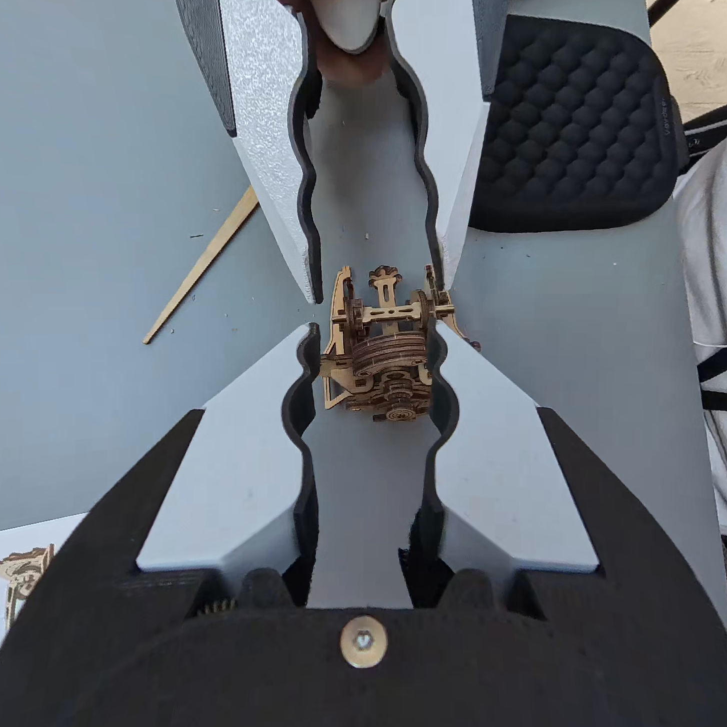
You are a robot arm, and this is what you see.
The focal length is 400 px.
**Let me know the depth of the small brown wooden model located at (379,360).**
16.0cm

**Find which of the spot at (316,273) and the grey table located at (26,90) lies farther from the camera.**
the grey table located at (26,90)

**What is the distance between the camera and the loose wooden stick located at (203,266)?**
20.5cm

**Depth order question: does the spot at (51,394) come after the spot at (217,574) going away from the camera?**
yes

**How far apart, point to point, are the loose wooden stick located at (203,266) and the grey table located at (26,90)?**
11.0cm

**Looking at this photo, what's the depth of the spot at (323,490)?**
21.8cm

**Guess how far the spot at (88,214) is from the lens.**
19.7cm

